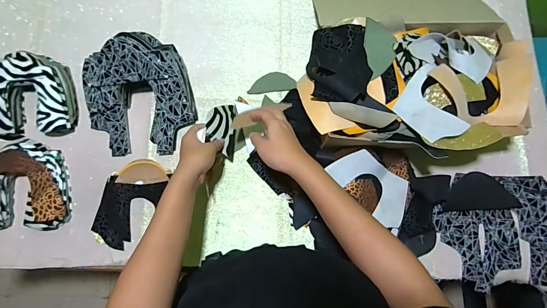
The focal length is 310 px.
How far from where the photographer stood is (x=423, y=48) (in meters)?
0.501

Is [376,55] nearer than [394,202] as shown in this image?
Yes

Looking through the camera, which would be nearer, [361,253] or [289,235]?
[361,253]

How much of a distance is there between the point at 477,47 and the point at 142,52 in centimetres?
57.7

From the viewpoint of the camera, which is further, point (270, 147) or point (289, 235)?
point (289, 235)

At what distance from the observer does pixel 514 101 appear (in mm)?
479

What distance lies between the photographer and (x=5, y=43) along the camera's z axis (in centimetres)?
63.9

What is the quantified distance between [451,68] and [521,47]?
0.404 feet

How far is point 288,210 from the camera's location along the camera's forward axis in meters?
0.562

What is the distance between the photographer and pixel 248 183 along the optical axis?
576mm

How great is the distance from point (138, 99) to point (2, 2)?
37.6 cm

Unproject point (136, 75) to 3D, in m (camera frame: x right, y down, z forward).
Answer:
(-0.249, -0.143, 0.558)

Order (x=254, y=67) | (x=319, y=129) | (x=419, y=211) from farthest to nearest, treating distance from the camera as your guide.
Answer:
(x=254, y=67)
(x=419, y=211)
(x=319, y=129)

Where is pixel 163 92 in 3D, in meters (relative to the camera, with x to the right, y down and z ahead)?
(-0.204, -0.114, 0.568)

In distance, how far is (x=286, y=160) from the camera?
0.429 metres

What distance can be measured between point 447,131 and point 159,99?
489 mm

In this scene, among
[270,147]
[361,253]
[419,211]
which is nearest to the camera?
[361,253]

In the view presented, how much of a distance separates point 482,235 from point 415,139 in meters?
0.233

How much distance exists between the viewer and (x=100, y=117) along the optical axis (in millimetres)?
586

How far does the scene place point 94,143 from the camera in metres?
0.602

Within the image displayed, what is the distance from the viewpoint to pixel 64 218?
22.01 inches

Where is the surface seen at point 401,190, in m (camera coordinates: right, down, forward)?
(0.230, 0.065, 0.551)

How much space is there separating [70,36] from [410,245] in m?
0.796
